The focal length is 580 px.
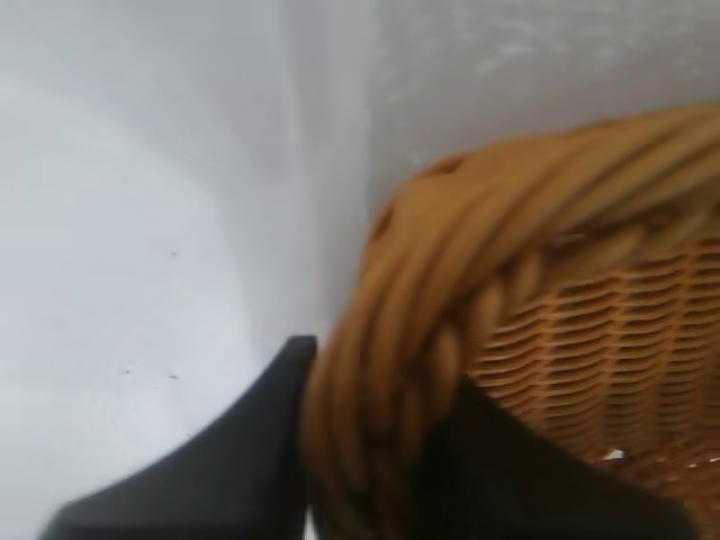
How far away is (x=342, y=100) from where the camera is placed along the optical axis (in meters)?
0.148

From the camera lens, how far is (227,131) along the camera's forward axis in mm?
144

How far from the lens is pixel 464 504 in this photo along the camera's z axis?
0.065 metres

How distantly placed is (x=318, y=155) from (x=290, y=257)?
30 millimetres

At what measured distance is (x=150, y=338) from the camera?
0.162 meters

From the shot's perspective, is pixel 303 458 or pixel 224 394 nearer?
pixel 303 458

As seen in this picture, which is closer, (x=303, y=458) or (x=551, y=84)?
(x=303, y=458)

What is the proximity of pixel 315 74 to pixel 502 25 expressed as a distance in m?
0.050

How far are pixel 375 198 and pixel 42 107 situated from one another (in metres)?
0.083

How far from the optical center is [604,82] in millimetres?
165

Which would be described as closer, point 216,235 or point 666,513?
point 666,513

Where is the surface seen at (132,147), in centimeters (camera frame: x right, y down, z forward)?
(-5.6, -2.6, 13.9)

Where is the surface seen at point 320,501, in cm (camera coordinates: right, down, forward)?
(-0.7, 3.9, 9.2)

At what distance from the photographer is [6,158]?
13.3 centimetres

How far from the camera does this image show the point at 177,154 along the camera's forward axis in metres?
0.143

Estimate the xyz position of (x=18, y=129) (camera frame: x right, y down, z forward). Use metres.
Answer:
(-0.078, -0.028, 0.131)

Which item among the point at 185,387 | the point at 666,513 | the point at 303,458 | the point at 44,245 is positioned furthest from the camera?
the point at 185,387

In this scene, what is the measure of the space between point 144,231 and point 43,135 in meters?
0.031

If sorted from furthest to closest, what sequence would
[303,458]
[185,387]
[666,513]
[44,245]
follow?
[185,387] → [44,245] → [303,458] → [666,513]

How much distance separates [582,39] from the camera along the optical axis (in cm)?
15.8

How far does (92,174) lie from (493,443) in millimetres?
113

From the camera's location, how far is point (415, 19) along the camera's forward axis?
0.144 metres

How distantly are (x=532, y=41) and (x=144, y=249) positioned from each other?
11.5 cm
